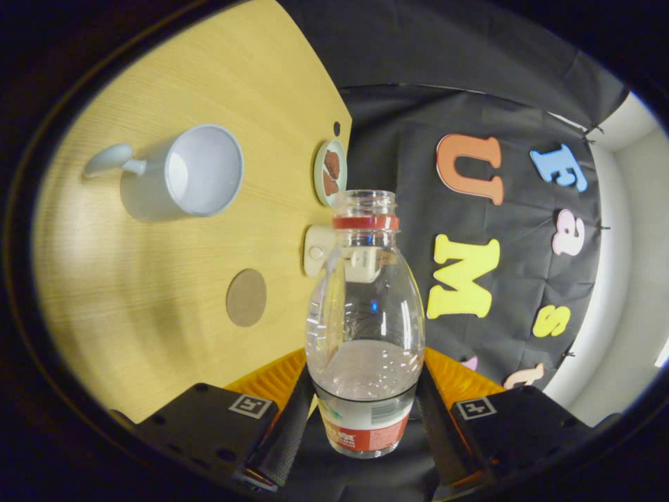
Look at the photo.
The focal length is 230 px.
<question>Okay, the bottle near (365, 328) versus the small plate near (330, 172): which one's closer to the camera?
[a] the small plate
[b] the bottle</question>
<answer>[b]</answer>
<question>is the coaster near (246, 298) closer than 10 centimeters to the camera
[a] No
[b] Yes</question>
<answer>[a]</answer>
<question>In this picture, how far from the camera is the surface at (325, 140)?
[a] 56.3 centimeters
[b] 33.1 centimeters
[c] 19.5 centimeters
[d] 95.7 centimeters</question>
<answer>[a]</answer>
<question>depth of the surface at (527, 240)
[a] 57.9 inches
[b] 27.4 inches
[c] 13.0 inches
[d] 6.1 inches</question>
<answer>[b]</answer>
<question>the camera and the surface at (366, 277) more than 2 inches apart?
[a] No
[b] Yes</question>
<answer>[b]</answer>
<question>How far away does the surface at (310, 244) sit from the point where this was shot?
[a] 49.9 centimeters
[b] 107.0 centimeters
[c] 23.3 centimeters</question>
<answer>[a]</answer>
